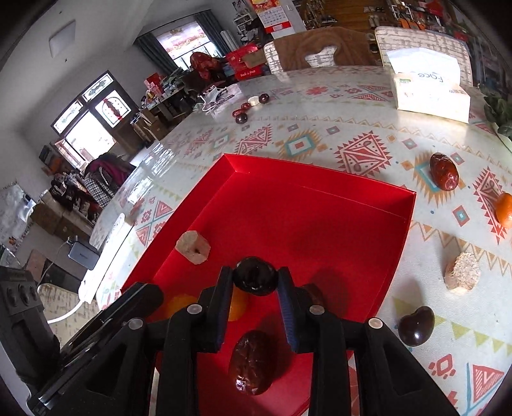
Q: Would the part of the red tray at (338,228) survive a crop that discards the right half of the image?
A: no
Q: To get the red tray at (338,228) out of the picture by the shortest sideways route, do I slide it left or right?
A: right
